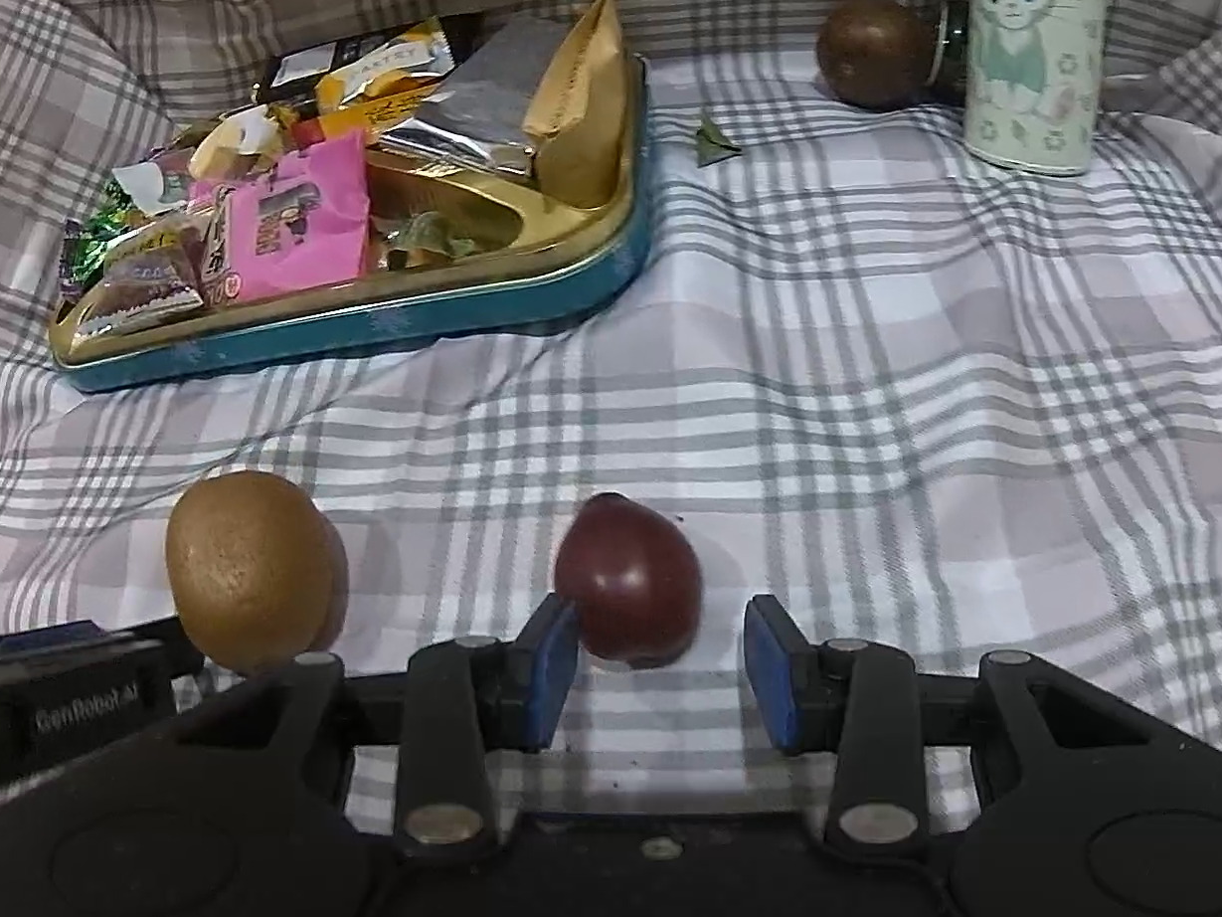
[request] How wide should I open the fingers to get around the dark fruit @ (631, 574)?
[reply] 0.036 m
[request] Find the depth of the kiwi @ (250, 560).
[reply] 0.174 m
